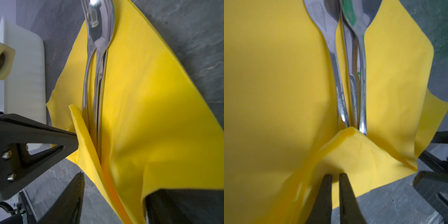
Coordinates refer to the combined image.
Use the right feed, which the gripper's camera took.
Lining the jaws up with the paper napkin near (239, 97) requires a translation of 5 cm left and 6 cm up.
To center the utensils near (331, 46) on the tool axis, the gripper moves 0 cm left and 9 cm up.
Along where the gripper points, the separation between its tips and the utensils near (331, 46) is 3 cm.
